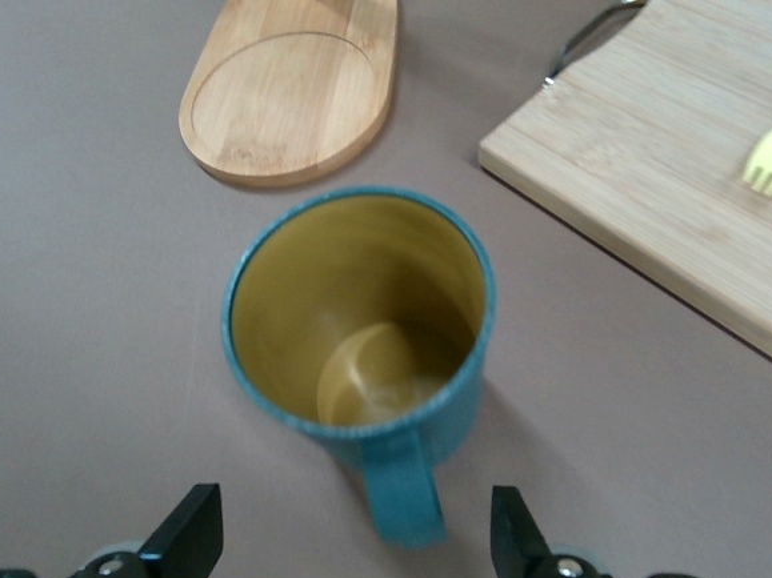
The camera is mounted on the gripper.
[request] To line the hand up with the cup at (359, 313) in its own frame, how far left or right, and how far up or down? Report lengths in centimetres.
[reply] 0.3 to the left, then 6.1 up
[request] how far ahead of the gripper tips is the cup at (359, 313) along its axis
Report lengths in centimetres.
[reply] 7.4
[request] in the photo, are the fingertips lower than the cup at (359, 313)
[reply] yes
